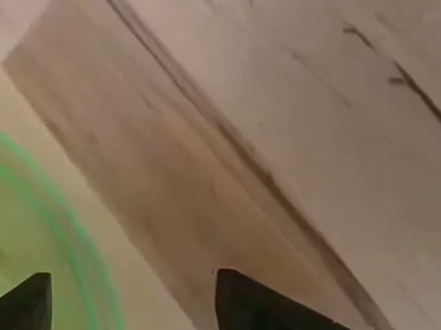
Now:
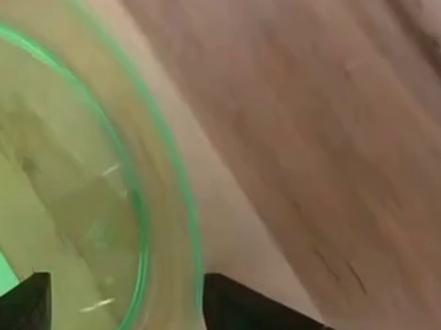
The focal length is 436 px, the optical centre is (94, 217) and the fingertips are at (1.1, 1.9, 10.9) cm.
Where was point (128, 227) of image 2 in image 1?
[77, 302]
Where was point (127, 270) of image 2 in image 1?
out of view
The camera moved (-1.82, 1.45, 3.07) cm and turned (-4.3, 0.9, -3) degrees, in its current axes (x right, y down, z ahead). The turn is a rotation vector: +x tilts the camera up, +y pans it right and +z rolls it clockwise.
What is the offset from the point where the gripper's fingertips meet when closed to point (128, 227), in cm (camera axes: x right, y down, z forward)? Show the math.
In image 1: (77, 302)
Lens distortion: small
With the camera's turn undone = (77, 302) rotated by (4.3, -0.9, 3) degrees = (67, 267)
Disparity in x = 67 - 128 = -61 px
Pixels from centre = 67 - 94 = -27 px
Depth = (focal length × move right - pixels from centre × move ahead) / disparity = (436 × (-1.82) - (-27) × 3.07) / (-61) = (-793.52 - (-82.89)) / (-61) = -710.63 / (-61) = 11.6 cm
Right of the camera = (x - centre x) × depth / focal length = (128 - 94) × 11.6 / 436 = 0.9 cm
Down from the camera = (y - centre y) × depth / focal length = (227 - 217) × 11.6 / 436 = 0.3 cm
Offset = (right, down, depth) - fingertips = (0.9, 0.3, 11.6) - (1.1, 1.9, 10.9) = (-0.2, -1.6, 0.7) cm
Between the fingers? maybe
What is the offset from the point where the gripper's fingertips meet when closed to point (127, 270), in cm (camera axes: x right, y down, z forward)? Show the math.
In image 1: out of view, so can't triangulate
Estimated depth ≈ 12.2 cm
Right of the camera = (x - centre x) × depth / focal length = (127 - 94) × 12.2 / 436 = 0.9 cm
Down from the camera = (y - centre y) × depth / focal length = (270 - 217) × 12.2 / 436 = 1.5 cm
Offset = (right, down, depth) - fingertips = (0.9, 1.5, 12.2) - (1.1, 1.9, 10.9) = (-0.2, -0.4, 1.3) cm
Between the fingers? maybe
